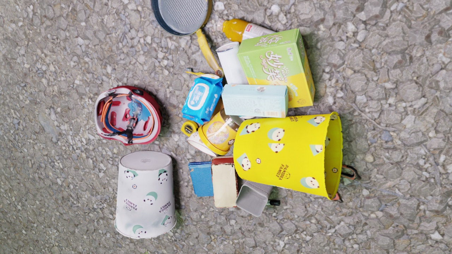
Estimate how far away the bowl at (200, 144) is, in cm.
108.2
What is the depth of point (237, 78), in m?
0.90
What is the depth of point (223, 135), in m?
0.94
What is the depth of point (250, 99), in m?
0.85
